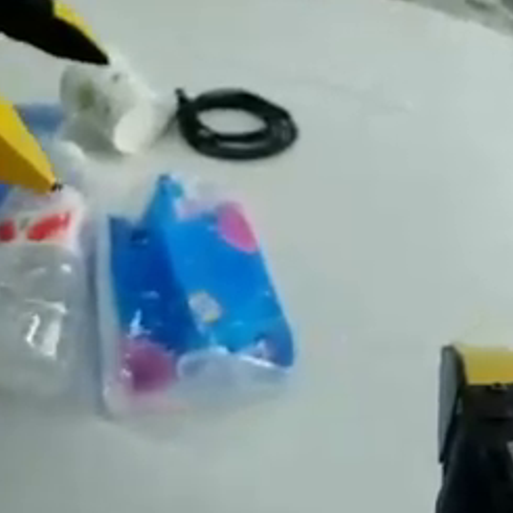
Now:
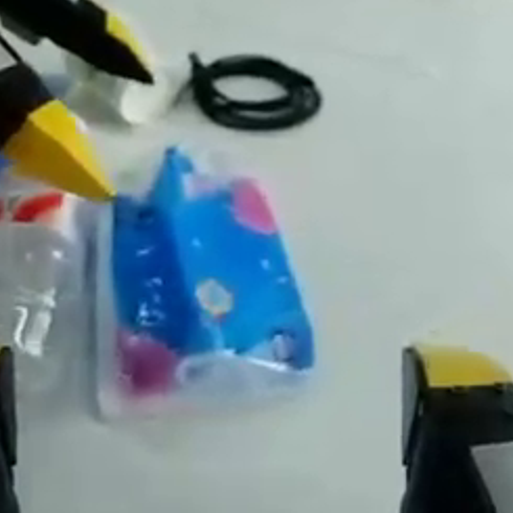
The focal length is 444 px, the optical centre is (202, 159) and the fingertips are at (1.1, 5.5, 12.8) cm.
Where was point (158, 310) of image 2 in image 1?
[154, 319]
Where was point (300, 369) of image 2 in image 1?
[284, 367]
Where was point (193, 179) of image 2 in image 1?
[183, 203]
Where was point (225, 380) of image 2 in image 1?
[216, 375]
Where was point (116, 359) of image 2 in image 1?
[118, 360]
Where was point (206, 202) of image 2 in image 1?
[194, 223]
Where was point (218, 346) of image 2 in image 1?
[212, 344]
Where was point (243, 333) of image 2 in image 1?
[233, 336]
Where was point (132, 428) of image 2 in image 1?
[134, 423]
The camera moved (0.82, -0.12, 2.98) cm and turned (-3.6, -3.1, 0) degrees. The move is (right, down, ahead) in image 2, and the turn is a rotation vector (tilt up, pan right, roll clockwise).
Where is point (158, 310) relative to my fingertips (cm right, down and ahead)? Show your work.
Same point in image 1: (154, 319)
Lens distortion: small
With the camera's turn undone = (154, 319) rotated by (3.6, 3.1, 0) degrees = (179, 288)
Shift in y = 288 - 310 = -22 px
Pixels from centre = 288 - 159 = 129 px
Depth = (focal length * move down - pixels from centre * move ahead) / shift = (444 * (-0.12) - 129 * 2.98) / (-22) = (-53.28 - 384.42) / (-22) = -437.7 / (-22) = 19.9 cm
Right of the camera: about -2.1 cm
Down from the camera: about 7.1 cm
Offset = (right, down, depth) - fingertips = (-2.1, 7.1, 19.9) - (1.1, 5.5, 12.8) = (-3.2, 1.6, 7.1) cm
Would closing now pinch that exact spot? no
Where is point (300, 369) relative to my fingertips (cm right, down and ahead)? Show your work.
Same point in image 1: (284, 367)
Lens distortion: large, but it mostly cancels out here
With the camera's turn undone = (284, 367) rotated by (3.6, 3.1, 0) degrees = (307, 336)
Shift in y = 336 - 369 = -33 px
Pixels from centre = 336 - 159 = 177 px
Depth = (focal length * move down - pixels from centre * move ahead) / shift = (444 * (-0.12) - 177 * 2.98) / (-33) = (-53.28 - 527.46) / (-33) = -580.74 / (-33) = 17.6 cm
Right of the camera: about 4.3 cm
Down from the camera: about 9.2 cm
Offset = (right, down, depth) - fingertips = (4.3, 9.2, 17.6) - (1.1, 5.5, 12.8) = (3.2, 3.7, 4.8) cm
Would closing now pinch that exact spot? no
